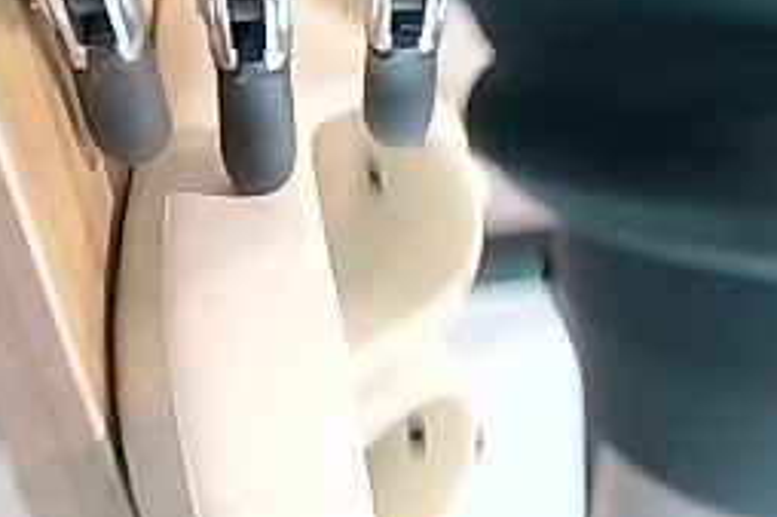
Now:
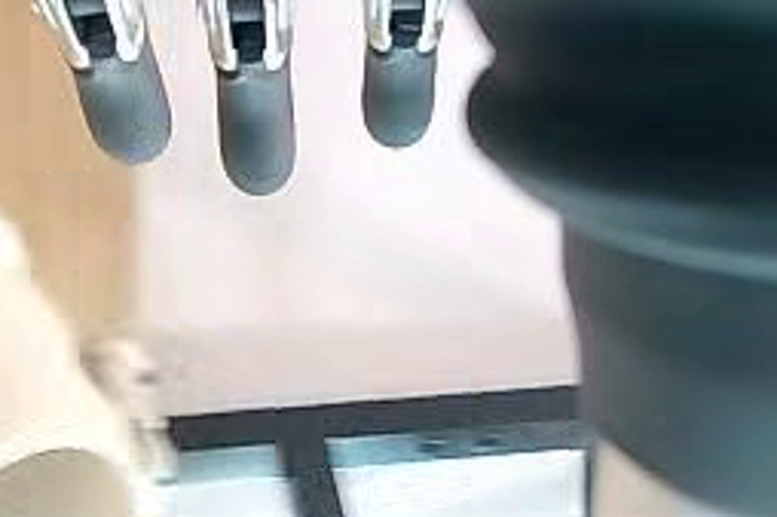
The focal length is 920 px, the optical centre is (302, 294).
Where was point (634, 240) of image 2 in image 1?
on the gripper
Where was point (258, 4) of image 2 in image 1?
on the gripper
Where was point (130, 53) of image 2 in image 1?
on the gripper
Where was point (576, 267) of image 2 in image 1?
on the gripper
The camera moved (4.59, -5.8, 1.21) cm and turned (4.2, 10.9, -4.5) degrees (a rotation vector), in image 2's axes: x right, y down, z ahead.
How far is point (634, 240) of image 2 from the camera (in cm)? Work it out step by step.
Match in image 1: it moves with the camera, so can't triangulate
Estimated depth ≈ 5.5 cm
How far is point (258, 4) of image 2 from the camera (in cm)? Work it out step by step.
Match in image 1: it moves with the camera, so can't triangulate
Estimated depth ≈ 14.2 cm
